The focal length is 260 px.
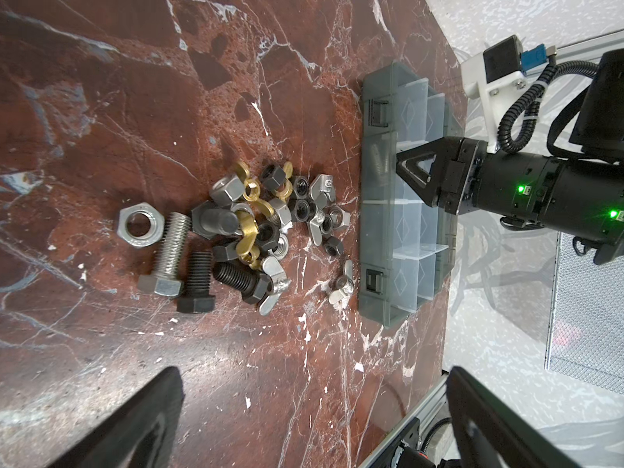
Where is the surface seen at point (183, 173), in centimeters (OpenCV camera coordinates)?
(-9.1, -4.0, 18.5)

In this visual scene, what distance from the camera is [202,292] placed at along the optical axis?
0.184m

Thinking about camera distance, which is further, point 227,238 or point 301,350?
point 301,350

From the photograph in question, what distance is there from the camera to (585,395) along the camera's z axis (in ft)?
1.750

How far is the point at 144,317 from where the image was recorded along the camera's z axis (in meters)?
0.176

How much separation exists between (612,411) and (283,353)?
70.0 centimetres

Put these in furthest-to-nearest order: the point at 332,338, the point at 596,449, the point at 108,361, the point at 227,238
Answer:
1. the point at 596,449
2. the point at 332,338
3. the point at 227,238
4. the point at 108,361

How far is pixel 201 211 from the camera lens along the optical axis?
0.185 m

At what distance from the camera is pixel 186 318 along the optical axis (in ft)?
0.641

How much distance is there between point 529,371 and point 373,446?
0.435 m

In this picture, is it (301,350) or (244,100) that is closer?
(244,100)

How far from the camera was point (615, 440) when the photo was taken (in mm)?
504

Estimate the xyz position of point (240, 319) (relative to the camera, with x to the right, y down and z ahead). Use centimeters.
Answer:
(-6.2, 6.9, 22.9)

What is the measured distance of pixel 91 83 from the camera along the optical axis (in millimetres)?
147

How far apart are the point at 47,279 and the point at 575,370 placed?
2.568 feet

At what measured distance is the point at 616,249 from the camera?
0.631 ft

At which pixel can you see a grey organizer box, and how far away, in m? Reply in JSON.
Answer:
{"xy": [377, 227], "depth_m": 0.326}

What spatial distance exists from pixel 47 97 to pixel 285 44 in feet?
0.592
